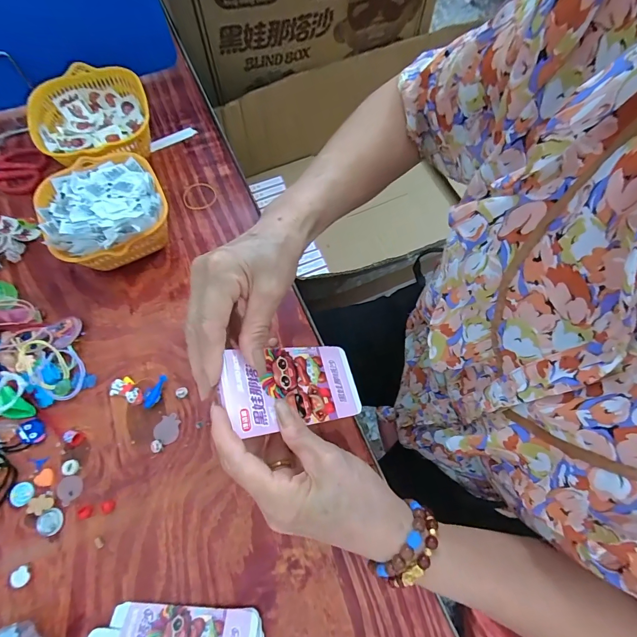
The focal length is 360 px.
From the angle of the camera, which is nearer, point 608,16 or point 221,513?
point 608,16

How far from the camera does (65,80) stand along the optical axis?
50.3 cm

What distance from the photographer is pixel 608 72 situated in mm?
174

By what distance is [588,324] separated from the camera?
19.7cm

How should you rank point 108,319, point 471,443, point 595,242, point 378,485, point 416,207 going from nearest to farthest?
point 595,242 → point 378,485 → point 471,443 → point 108,319 → point 416,207

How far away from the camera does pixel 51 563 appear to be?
0.33 m

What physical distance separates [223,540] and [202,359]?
0.21m

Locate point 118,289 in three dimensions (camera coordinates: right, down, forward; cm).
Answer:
(-24.8, -3.5, 44.5)

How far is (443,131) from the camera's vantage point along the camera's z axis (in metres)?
0.33

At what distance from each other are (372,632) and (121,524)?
0.852 ft

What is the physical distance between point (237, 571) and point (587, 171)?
41.0cm

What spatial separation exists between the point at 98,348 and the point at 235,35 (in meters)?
0.61

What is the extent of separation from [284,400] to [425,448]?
9.24 inches

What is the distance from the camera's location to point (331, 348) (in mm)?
325

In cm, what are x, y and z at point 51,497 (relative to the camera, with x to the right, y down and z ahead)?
(-26.8, 18.0, 34.9)

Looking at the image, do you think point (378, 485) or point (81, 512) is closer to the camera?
point (378, 485)

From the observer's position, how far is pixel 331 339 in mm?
559

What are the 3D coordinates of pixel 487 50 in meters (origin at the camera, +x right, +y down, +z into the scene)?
(0.120, -0.188, 0.263)

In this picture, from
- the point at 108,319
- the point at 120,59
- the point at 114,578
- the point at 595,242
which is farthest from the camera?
the point at 120,59

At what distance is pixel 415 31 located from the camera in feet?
2.62

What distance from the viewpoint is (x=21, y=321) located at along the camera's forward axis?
42.5 centimetres

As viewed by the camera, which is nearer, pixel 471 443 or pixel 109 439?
pixel 471 443

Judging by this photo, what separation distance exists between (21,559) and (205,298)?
1.101 ft
